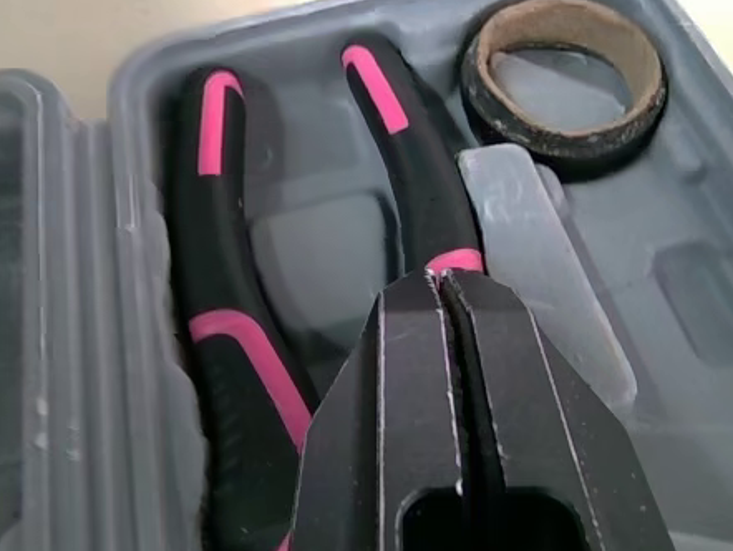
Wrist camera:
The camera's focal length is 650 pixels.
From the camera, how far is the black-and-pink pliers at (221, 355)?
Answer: 4 inches.
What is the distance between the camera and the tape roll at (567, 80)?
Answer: 5 inches.
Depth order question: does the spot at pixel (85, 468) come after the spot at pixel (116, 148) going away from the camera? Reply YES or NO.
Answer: NO.
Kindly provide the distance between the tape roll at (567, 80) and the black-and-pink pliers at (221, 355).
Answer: 4 inches.
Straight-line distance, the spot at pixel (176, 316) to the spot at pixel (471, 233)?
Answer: 2 inches.
